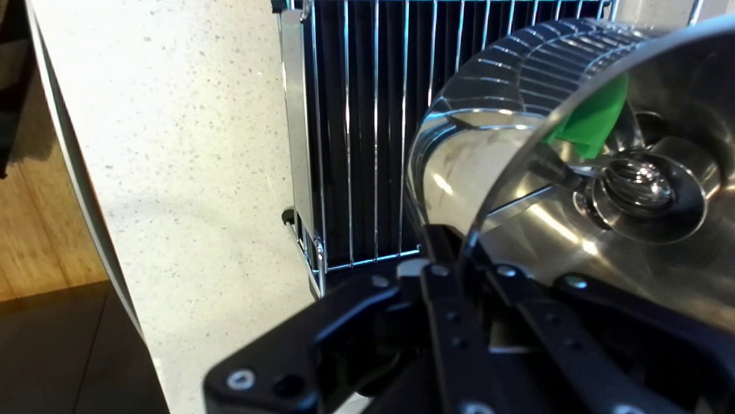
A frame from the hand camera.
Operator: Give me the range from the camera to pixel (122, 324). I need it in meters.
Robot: Somewhere near 1.194 meters.
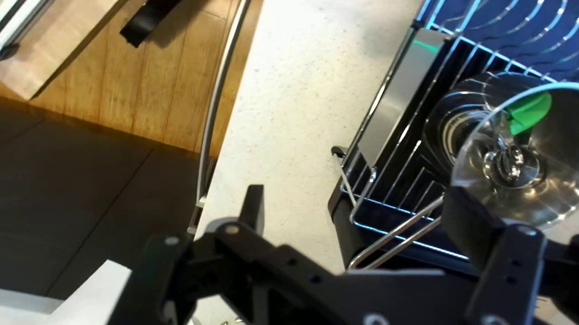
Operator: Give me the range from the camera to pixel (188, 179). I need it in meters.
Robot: Somewhere near 1.370 meters.
